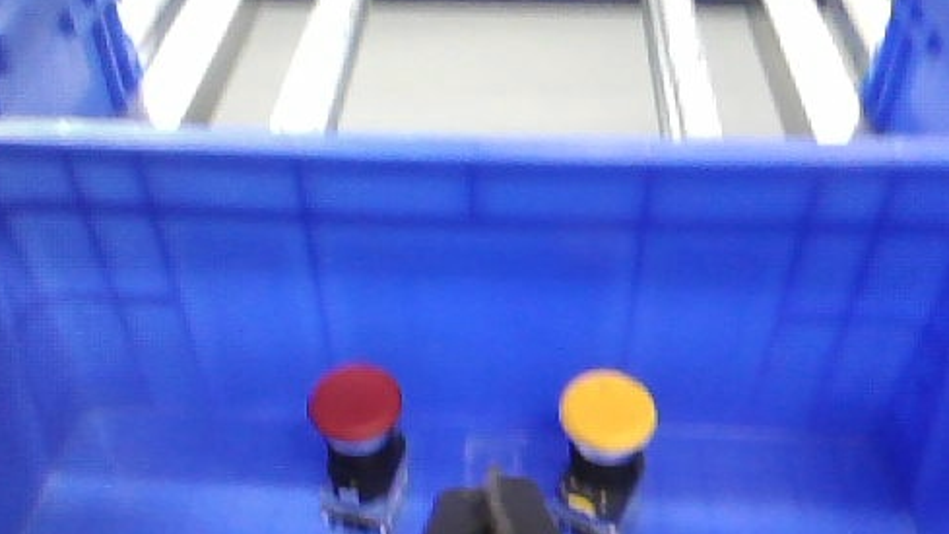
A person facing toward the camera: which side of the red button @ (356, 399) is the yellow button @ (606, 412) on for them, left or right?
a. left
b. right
a.
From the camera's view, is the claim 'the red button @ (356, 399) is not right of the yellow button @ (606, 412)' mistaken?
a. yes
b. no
b.
